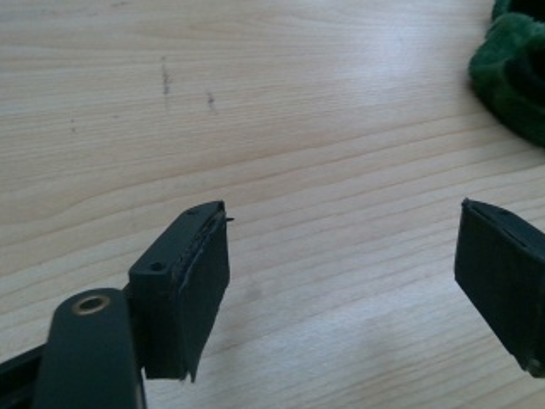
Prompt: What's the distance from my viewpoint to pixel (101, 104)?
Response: 7.3 inches

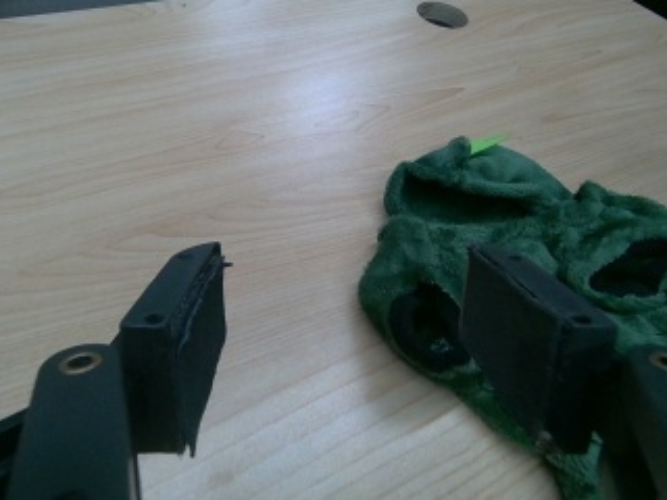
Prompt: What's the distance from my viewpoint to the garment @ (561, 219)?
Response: 9.7 inches

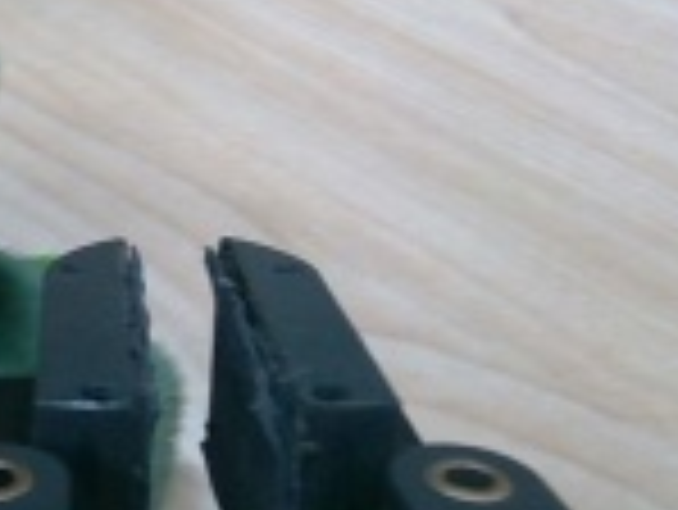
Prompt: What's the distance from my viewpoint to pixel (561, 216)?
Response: 9.6 inches

